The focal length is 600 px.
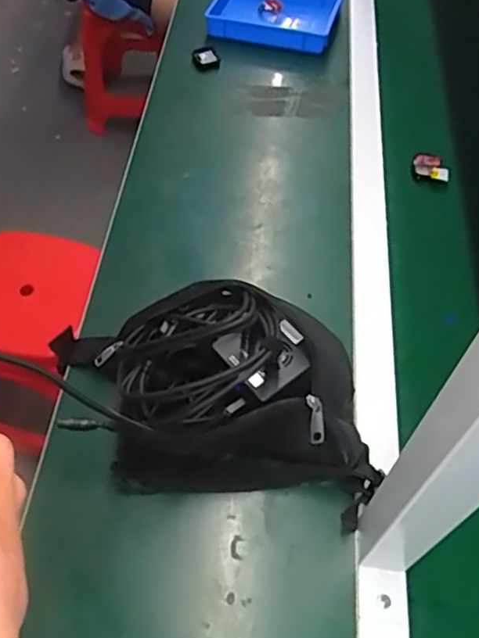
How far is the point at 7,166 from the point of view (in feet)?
5.927

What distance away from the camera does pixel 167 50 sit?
3.026 feet

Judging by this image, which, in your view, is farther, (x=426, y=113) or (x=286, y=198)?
(x=426, y=113)

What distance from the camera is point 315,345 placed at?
1.721ft

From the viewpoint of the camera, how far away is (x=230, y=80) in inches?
35.60

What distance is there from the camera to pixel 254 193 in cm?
77.1

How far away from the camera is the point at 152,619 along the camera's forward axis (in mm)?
501

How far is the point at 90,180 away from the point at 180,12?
88.4cm

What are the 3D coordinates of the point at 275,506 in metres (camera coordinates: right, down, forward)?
(0.033, 0.171, 0.558)

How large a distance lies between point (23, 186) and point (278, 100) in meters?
1.171

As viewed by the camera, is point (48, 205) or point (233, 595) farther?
point (48, 205)

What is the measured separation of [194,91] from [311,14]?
23.2 cm

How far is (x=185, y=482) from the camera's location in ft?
1.832

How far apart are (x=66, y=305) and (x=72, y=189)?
33.35 inches

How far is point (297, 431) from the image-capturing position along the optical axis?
0.539m

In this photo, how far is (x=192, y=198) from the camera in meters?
0.764

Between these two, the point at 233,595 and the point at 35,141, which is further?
the point at 35,141

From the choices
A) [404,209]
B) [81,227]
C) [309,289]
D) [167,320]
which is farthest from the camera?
[81,227]

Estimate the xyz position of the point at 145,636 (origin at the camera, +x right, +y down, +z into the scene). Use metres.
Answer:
(-0.077, 0.259, 0.494)

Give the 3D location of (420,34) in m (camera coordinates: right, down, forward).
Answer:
(0.283, -0.445, 0.952)

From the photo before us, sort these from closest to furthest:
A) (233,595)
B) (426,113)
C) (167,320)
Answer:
(233,595), (167,320), (426,113)

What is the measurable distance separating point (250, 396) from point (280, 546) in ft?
0.447

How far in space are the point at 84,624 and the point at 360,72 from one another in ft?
2.660
